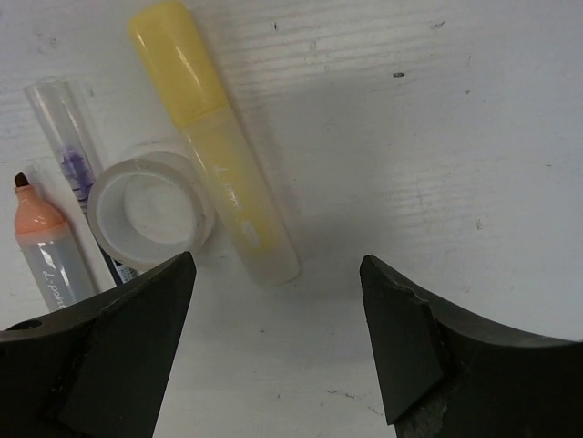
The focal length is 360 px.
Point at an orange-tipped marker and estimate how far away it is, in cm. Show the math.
Position in the image: (50, 251)
Edge pixels: (21, 249), (70, 227)
Size in pixels = sqrt((70 - 21)^2 + (249 - 227)^2) = 54 px
Real size: about 2.5 cm
Depth = focal length * real size / size in pixels = 360 * 2.5 / 54 = 16.7 cm
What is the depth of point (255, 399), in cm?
20.2
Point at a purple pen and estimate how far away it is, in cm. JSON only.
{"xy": [68, 137], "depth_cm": 15.9}
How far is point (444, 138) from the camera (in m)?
0.149
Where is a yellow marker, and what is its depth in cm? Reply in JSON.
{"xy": [219, 146], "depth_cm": 14.3}
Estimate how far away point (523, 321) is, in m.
0.174
